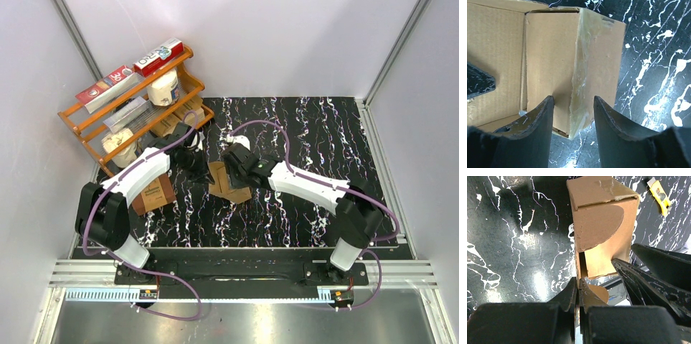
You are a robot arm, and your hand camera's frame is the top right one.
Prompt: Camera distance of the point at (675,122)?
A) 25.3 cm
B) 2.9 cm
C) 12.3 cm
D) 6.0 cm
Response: A

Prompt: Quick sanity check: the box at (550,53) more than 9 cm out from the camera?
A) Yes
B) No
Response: A

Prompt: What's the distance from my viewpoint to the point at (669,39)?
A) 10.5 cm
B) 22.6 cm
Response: B

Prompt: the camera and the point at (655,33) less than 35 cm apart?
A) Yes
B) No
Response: A

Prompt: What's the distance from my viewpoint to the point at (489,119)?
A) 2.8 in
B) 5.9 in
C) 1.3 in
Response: B

